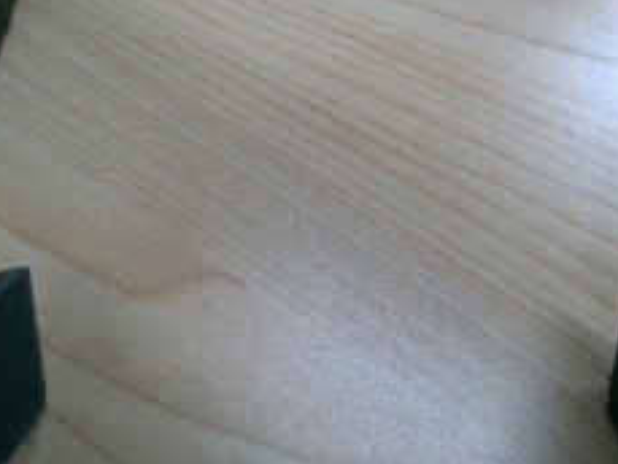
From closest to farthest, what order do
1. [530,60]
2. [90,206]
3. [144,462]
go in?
[144,462], [90,206], [530,60]

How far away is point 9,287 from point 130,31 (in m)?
0.080

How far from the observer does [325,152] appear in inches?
4.65

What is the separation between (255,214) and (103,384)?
4.0 cm

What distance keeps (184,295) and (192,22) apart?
0.067 metres

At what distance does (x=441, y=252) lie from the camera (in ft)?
0.355

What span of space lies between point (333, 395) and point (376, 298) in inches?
0.74

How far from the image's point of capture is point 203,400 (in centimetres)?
9.4

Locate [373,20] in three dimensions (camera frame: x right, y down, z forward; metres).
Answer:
(0.015, -0.048, 0.136)

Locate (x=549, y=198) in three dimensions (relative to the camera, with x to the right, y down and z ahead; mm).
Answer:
(46, -6, 115)

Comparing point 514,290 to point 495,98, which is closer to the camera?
point 514,290

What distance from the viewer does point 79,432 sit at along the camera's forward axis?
90 millimetres

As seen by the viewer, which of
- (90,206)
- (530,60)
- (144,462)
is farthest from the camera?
(530,60)

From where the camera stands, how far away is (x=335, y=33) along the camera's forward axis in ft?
0.439

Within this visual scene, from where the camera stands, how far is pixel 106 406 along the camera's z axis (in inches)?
3.65

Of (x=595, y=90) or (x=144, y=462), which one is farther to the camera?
(x=595, y=90)

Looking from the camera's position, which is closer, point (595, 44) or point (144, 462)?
point (144, 462)

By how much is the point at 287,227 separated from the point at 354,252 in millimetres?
13

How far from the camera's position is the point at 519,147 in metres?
0.120

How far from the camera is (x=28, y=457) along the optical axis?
88 mm

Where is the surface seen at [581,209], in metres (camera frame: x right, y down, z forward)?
(0.051, -0.004, 0.114)

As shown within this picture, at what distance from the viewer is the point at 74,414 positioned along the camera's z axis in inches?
3.61

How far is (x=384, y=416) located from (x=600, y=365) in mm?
38
